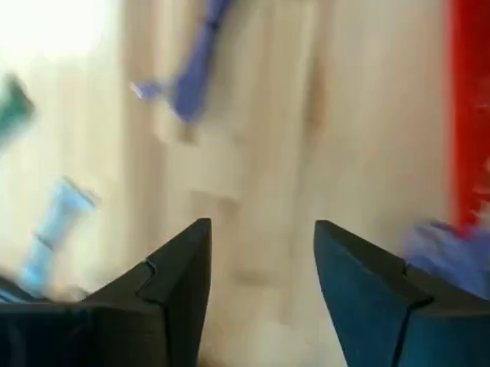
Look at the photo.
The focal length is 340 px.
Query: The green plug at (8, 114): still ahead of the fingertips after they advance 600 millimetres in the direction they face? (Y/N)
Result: N
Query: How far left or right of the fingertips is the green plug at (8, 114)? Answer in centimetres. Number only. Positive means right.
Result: -27.0
